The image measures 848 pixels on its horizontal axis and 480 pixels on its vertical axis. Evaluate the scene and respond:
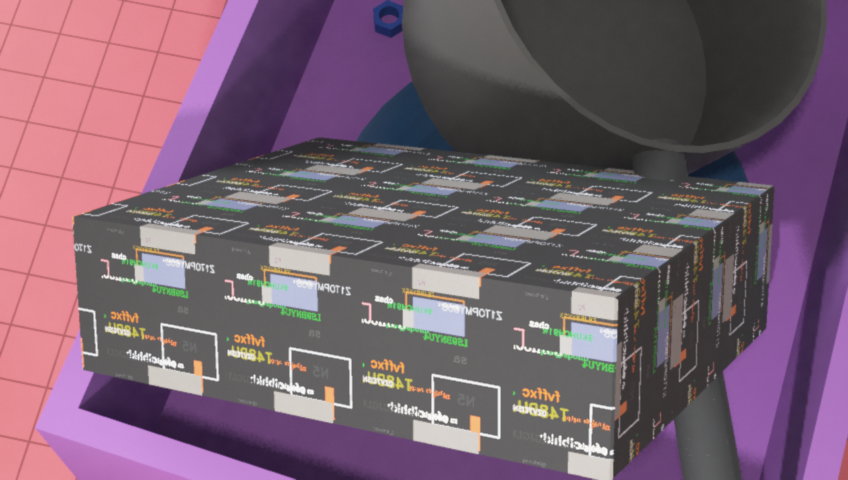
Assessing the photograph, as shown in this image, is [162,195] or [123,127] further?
[123,127]

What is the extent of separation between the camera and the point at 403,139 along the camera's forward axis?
0.743 m

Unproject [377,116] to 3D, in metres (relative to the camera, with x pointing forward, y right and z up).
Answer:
(0.741, -0.023, 0.062)

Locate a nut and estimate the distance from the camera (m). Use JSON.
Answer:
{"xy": [384, 11], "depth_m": 0.786}

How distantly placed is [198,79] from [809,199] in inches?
12.33

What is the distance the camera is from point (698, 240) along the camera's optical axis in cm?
51.7

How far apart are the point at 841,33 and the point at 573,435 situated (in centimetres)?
39.8

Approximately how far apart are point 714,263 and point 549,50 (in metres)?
0.208

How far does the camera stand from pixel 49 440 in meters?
0.590

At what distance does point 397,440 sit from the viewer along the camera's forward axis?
27.38 inches

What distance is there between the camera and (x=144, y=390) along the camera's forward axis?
2.172 feet

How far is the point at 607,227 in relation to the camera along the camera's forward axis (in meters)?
0.534

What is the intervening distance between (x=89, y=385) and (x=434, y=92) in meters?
0.202

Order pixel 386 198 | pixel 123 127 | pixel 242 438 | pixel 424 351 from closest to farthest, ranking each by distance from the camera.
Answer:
pixel 424 351 → pixel 386 198 → pixel 242 438 → pixel 123 127

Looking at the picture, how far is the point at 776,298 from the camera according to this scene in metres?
0.724

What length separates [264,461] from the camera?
69.2 cm

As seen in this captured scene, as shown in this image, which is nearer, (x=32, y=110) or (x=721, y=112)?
(x=721, y=112)

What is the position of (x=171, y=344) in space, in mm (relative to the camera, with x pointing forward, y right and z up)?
(545, -93, -38)
